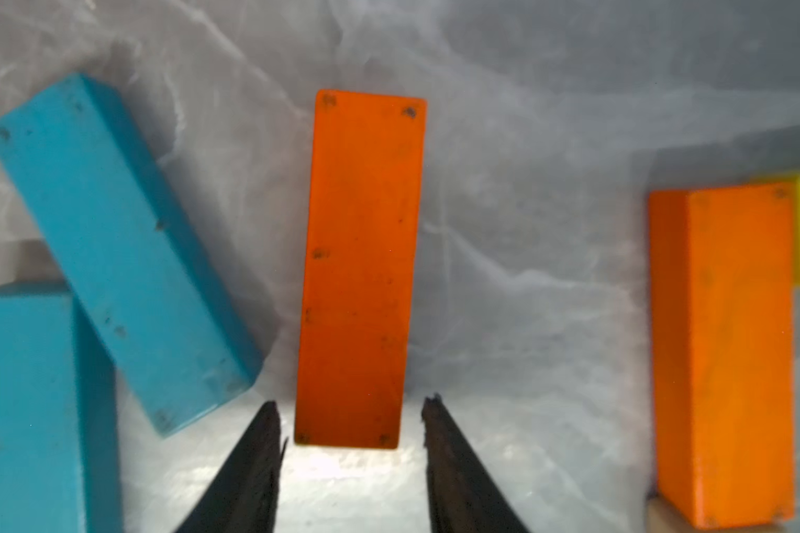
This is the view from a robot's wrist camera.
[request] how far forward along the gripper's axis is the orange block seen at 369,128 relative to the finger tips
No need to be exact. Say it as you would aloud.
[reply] two centimetres
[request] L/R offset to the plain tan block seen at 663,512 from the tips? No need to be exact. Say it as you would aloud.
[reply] nine centimetres right
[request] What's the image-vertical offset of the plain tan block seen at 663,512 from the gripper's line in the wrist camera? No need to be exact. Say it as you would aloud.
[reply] three centimetres down
